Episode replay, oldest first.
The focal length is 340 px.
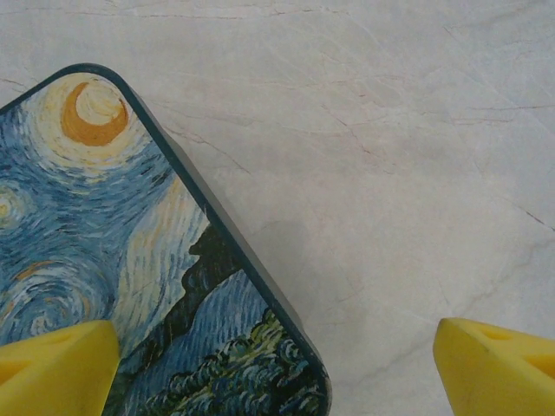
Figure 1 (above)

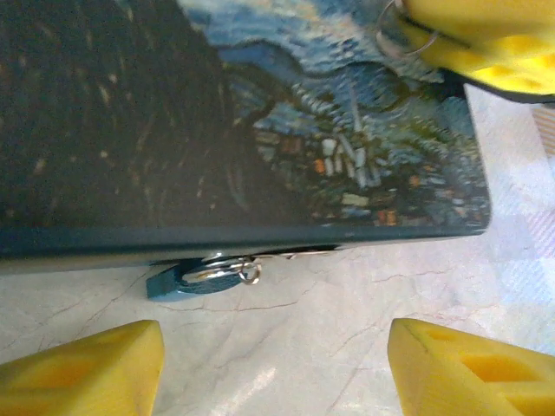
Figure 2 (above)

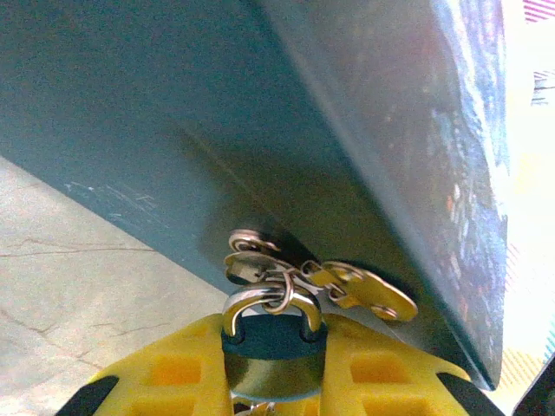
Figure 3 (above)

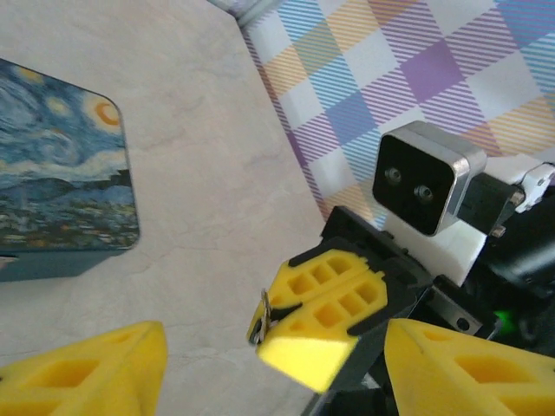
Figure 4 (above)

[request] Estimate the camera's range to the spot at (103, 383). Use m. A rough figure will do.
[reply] About 0.06 meters
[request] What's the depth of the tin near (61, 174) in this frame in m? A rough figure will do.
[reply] About 0.22 meters
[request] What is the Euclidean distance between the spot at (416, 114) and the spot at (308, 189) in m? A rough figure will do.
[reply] About 0.26 meters
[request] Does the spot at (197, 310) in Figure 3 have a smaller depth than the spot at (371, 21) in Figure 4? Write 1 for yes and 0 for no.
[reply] 1
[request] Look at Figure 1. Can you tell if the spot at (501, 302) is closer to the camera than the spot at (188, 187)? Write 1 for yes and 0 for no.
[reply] 0
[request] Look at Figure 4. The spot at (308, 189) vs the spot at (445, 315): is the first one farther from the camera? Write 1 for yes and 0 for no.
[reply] 1
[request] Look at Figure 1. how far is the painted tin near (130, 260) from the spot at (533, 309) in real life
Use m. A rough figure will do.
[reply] About 0.19 meters
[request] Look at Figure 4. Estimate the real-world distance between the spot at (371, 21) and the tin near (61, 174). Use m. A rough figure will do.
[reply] About 0.69 meters
